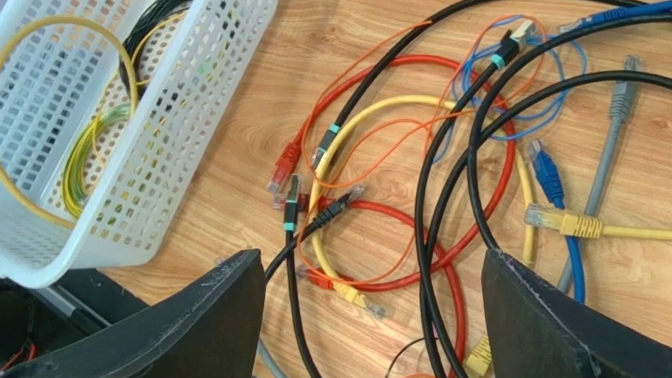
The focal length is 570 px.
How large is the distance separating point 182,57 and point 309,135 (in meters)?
0.113

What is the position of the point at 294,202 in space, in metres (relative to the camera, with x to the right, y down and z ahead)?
(-0.030, 0.010, 0.418)

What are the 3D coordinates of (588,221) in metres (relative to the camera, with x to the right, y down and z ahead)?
(0.147, 0.019, 0.317)

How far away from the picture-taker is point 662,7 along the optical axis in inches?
13.64

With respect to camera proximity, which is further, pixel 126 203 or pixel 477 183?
pixel 126 203

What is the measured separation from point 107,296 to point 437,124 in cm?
33.6

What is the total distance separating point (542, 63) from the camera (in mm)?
386

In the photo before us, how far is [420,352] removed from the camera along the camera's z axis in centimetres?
35.7

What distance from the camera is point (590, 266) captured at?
32.5 cm

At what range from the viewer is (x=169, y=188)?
0.476 meters

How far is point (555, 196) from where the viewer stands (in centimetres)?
33.9

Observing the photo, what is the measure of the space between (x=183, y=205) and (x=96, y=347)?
0.432m

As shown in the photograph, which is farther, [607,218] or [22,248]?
[22,248]

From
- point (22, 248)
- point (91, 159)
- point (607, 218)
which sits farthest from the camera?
point (91, 159)

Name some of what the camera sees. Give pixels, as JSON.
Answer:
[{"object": "cables", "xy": [473, 188]}]

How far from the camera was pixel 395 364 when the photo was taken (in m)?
0.362

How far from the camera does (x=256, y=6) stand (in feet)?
1.645

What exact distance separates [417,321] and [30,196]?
0.438 m
